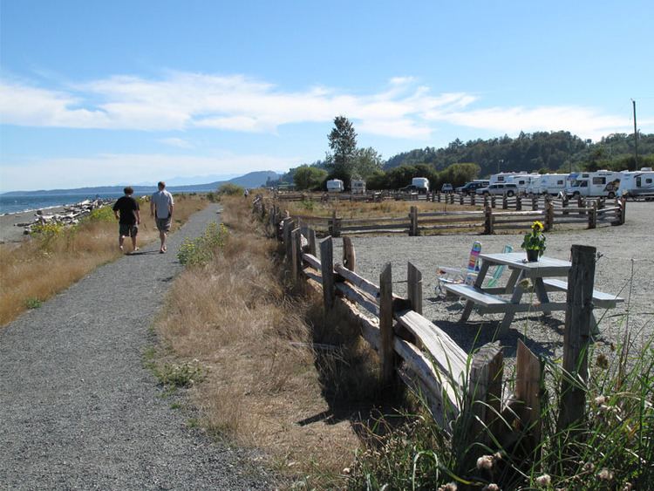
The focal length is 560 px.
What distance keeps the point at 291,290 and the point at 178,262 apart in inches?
185

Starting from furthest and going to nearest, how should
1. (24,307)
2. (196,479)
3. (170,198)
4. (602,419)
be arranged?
(170,198) > (24,307) > (196,479) > (602,419)

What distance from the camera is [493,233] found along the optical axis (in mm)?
20438

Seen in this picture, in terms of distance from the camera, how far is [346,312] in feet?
19.9

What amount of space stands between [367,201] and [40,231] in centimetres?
3363

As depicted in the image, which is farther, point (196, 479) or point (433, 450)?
point (196, 479)

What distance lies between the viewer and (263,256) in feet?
38.4

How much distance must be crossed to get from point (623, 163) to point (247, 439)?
73.2 m

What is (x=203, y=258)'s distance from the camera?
10805mm

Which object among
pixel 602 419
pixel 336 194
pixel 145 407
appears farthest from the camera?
pixel 336 194

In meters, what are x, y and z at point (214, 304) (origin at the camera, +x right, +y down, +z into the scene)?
(-1.38, 0.73, 6.96)

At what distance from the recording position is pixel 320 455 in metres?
3.32

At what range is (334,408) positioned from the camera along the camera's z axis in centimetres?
420

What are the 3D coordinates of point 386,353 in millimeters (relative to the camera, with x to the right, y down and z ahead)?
(478, 865, 4508)

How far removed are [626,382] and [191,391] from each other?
328cm

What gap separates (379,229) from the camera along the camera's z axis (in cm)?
2075

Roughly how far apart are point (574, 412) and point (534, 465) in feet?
1.27

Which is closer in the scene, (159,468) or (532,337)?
(159,468)

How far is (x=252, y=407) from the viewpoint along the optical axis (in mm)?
4145

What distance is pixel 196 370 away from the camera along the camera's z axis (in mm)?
4926

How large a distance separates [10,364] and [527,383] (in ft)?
16.7

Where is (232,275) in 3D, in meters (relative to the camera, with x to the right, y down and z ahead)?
(-1.49, 0.47, 8.90)

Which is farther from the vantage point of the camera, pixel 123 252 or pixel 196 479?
pixel 123 252
